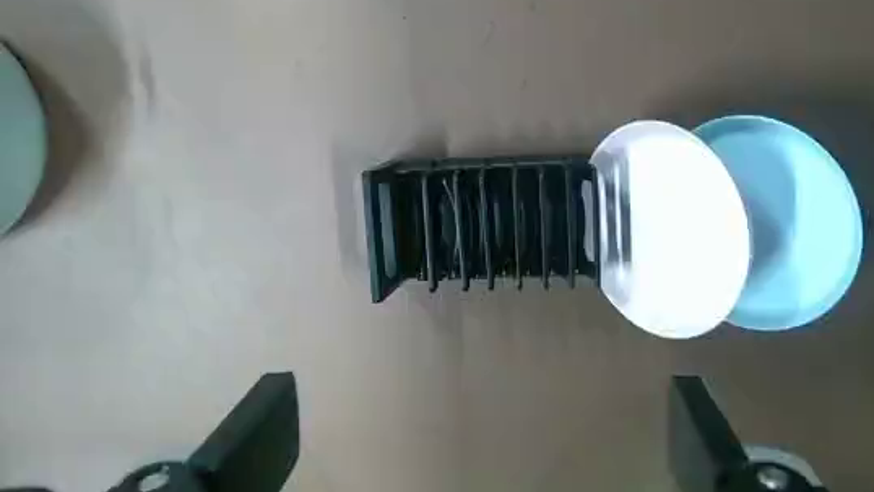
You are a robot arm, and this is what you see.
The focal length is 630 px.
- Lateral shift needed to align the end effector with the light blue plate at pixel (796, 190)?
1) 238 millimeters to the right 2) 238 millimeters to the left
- 1
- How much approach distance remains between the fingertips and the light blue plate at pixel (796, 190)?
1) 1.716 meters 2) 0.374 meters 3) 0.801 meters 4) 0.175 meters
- 2
